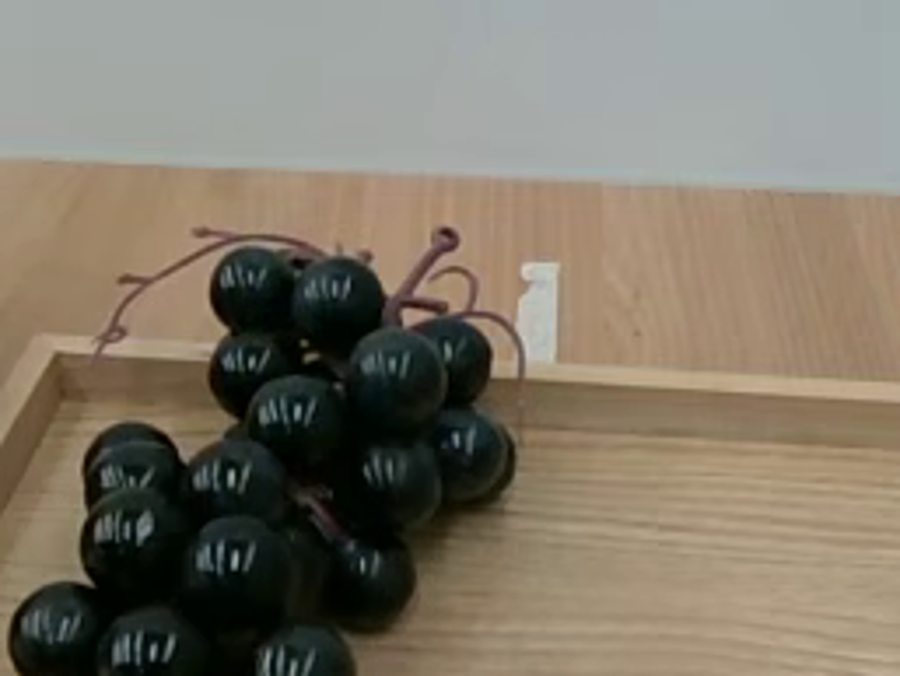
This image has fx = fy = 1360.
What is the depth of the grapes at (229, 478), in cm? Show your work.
Actual span ≈ 1.9 cm
Endpoints: (187, 478), (288, 478)
Span in pixels = 288 - 187 = 101 px
Depth = focal length × actual span / span in pixels = 1360 × 1.9 / 101 = 25.6 cm
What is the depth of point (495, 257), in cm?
43.3
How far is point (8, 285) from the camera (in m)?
0.42
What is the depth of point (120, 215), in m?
0.46
